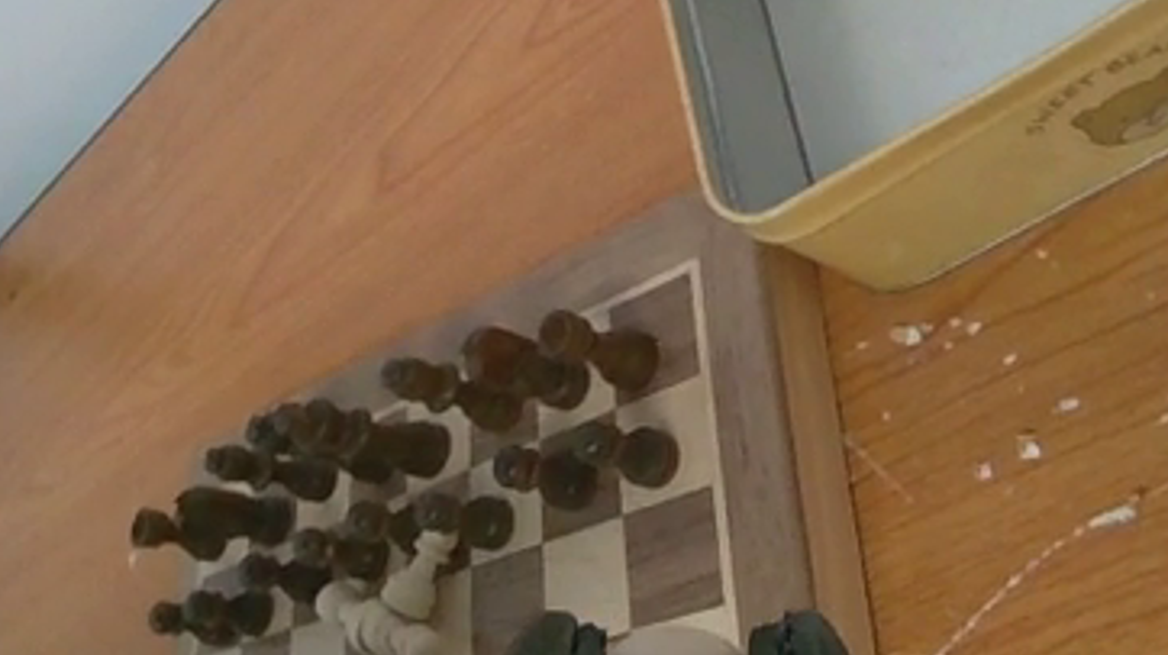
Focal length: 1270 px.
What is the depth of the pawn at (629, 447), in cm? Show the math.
True size ≈ 2.6 cm
Opposite edges: (586, 426), (673, 469)
Apparent size = √((673 − 586)² + (469 − 426)²) = 97 px
Depth = focal length × true size / apparent size = 1270 × 2.6 / 97 = 34.0 cm
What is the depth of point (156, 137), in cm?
68.3
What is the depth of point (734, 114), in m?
0.327
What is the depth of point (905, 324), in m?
0.319
